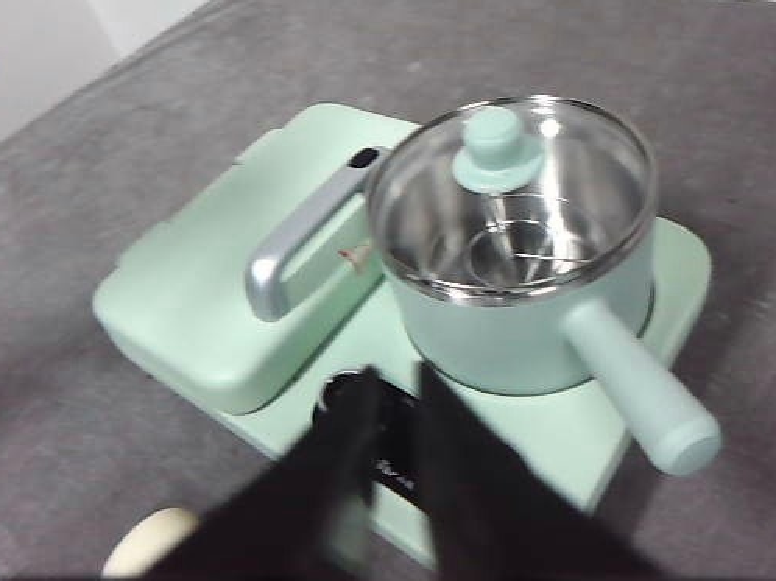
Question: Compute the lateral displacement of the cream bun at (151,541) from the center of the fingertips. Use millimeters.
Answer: Left 136 millimeters.

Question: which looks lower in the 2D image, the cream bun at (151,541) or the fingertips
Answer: The cream bun at (151,541).

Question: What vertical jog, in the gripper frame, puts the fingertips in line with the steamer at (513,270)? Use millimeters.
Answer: Down 97 millimeters.

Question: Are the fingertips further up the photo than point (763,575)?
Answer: Yes.

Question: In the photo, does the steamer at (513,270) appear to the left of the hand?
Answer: No.

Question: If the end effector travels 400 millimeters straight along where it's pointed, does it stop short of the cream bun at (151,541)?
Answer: No.

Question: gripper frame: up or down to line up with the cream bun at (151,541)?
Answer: Down.

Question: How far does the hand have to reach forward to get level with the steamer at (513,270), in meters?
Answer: 0.251 meters.

